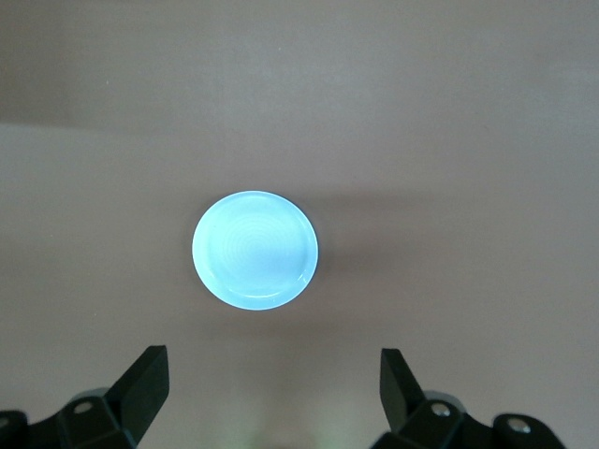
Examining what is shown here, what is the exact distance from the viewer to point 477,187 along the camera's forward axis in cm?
53.2

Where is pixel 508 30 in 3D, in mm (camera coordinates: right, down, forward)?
(279, -264, 483)

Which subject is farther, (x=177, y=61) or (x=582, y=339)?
(x=582, y=339)

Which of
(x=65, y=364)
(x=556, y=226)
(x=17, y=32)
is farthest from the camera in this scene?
(x=65, y=364)

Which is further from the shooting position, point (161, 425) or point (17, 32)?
point (161, 425)

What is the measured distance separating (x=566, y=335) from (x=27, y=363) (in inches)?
34.92

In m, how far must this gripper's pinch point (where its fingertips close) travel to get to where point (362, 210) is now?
0.397

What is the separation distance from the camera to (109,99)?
0.498 m

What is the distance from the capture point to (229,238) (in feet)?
1.783

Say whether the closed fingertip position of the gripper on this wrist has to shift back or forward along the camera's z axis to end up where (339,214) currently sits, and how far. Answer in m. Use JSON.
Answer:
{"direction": "forward", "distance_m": 0.376}

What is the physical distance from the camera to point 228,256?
0.550 meters

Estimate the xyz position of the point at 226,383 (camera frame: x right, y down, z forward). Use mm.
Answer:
(-126, 265, 604)

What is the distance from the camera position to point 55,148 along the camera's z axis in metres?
0.513

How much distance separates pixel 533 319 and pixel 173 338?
1.914 feet

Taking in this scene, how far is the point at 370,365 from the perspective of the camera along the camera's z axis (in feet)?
1.965

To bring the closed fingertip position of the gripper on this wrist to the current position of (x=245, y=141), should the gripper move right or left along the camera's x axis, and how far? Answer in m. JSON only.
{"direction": "left", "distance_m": 0.069}

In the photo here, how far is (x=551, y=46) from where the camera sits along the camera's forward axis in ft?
1.601

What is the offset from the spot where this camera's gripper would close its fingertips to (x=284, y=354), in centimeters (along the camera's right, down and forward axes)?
(-1.8, 15.0, 42.9)

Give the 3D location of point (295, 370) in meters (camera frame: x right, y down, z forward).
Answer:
(-0.011, 0.241, 0.600)

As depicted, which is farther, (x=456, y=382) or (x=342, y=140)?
(x=456, y=382)

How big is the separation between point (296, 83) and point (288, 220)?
19.2 centimetres

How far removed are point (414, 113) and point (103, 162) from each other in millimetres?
448

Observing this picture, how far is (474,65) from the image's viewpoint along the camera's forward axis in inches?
19.40

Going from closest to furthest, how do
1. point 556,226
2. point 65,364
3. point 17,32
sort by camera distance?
point 17,32 → point 556,226 → point 65,364

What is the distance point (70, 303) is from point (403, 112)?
58.4 centimetres

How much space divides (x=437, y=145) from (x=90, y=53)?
49.5cm

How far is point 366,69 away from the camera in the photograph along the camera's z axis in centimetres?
49.3
